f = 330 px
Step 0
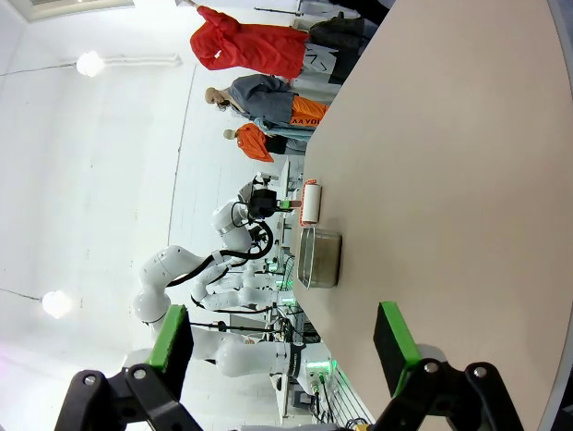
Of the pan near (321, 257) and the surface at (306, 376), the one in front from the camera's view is the pan near (321, 257).
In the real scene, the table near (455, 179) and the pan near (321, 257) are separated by 15 inches, point to point.
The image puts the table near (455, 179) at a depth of 11 inches.
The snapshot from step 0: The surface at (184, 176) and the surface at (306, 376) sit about 164 inches from each other.
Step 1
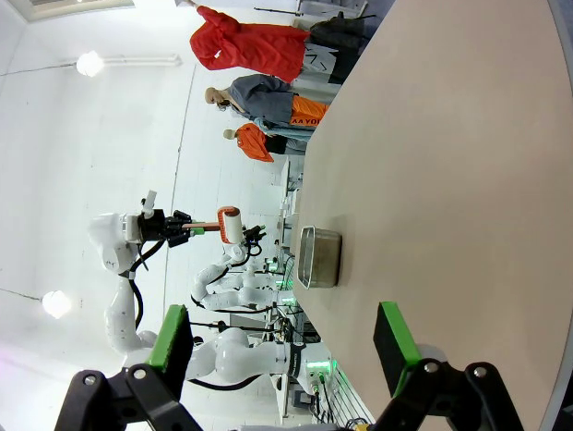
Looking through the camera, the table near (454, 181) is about 11 inches away.
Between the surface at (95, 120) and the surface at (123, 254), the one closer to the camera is the surface at (123, 254).
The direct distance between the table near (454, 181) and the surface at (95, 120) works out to 198 inches.
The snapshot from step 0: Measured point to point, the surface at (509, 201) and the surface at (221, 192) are 191 inches apart.
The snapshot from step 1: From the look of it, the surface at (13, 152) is 139 inches from the camera.
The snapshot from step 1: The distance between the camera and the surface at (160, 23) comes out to 144 inches.
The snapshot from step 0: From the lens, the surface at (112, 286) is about 167 inches away.
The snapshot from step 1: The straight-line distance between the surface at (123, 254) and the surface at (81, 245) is 158 inches.
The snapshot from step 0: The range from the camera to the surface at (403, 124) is 16 inches.
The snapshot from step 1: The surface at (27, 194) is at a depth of 145 inches.
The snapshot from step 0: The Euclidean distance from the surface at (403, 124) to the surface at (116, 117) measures 191 inches.
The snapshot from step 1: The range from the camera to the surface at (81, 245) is 160 inches.
